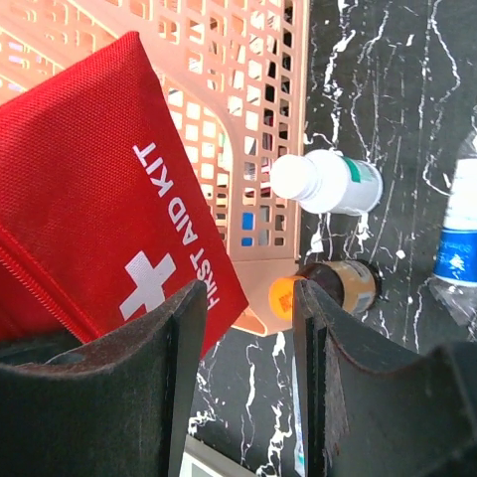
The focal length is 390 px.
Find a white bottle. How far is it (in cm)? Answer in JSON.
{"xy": [327, 182], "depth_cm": 26.3}
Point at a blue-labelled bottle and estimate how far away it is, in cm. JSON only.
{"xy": [470, 234], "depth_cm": 24.8}
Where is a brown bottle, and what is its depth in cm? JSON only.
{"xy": [344, 286], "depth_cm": 27.6}
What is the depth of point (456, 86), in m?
0.279
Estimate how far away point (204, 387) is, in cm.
47.1
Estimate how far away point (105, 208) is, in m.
0.163
